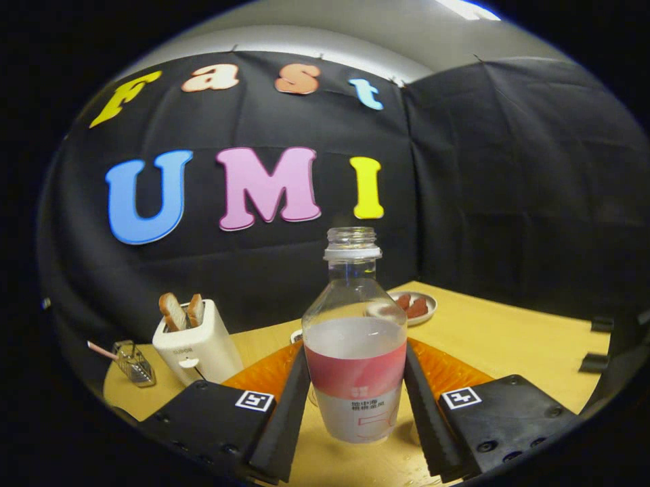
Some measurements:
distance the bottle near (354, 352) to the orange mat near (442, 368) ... 4.9 centimetres
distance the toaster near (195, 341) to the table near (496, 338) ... 57.9 centimetres
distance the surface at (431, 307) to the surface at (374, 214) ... 51.7 centimetres
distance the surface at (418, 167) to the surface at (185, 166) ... 108.8 centimetres
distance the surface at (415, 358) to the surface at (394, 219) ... 94.1 centimetres
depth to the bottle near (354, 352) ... 9.5 centimetres
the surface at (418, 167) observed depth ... 106.9 centimetres
